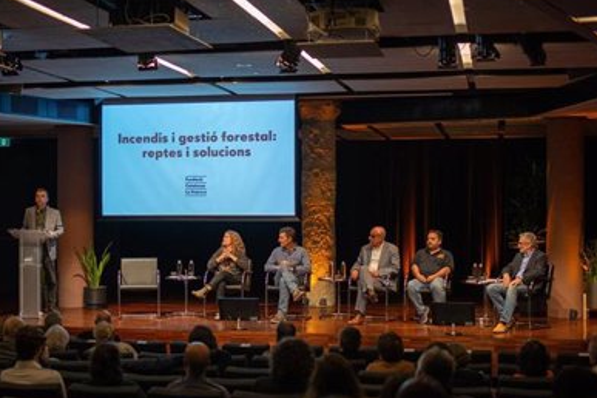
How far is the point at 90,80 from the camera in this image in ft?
39.9

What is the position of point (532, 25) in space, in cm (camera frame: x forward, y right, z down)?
(840, 195, -144)

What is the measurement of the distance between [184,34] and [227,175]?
6.11 meters

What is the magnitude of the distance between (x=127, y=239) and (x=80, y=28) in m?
10.5

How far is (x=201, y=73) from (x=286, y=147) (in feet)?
7.46

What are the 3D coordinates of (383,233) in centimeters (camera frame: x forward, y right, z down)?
(1259, 107, 44)

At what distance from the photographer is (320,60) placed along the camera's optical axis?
34.8 feet

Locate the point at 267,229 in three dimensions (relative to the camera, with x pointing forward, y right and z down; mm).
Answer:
(18078, -564, 549)

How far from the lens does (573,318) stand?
1333 centimetres

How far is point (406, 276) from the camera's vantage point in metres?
17.0

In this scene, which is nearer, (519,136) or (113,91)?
(113,91)

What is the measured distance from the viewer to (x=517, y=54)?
33.3ft

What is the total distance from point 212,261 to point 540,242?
224 inches

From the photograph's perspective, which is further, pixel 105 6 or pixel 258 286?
pixel 258 286

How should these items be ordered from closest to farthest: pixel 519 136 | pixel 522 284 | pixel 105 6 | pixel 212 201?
pixel 105 6, pixel 522 284, pixel 212 201, pixel 519 136

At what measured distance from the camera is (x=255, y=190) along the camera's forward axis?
13584 millimetres

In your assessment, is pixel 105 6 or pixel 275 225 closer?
pixel 105 6

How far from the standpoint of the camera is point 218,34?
354 inches

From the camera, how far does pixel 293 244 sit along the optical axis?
42.3 ft

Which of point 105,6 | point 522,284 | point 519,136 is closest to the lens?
point 105,6

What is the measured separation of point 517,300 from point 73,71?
5800 mm

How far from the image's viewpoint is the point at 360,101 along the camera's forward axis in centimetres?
1431

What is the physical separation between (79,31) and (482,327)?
625 centimetres
